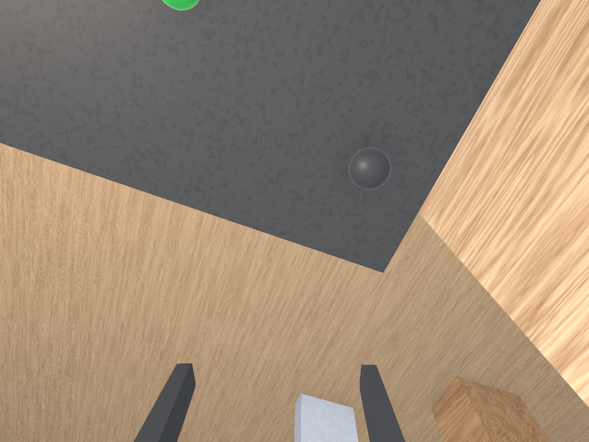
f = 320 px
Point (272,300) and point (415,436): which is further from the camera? point (415,436)
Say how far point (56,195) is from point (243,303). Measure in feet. 2.7
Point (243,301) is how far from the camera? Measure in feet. 4.4
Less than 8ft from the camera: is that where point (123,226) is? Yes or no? yes
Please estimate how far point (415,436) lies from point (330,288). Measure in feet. 3.5
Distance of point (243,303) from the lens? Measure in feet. 4.5
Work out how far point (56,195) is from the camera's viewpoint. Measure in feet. 3.9
